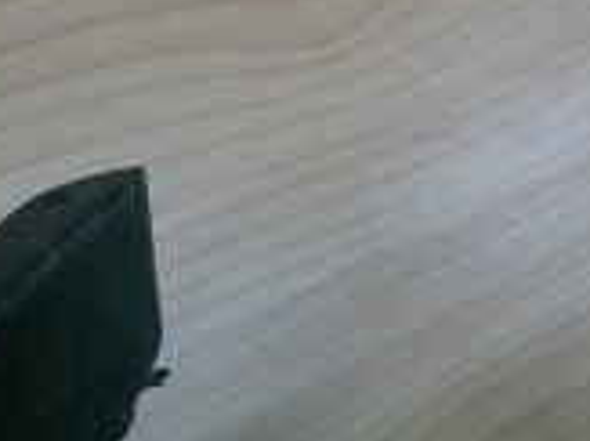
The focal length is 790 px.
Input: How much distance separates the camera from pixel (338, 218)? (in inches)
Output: 5.5 inches.
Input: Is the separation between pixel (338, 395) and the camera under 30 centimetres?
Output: Yes.
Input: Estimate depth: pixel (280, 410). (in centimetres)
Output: 12.3 centimetres.
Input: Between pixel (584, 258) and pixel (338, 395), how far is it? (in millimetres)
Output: 50 millimetres.
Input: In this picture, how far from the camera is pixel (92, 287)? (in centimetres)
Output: 8.4 centimetres.
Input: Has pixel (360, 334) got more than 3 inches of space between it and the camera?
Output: Yes.
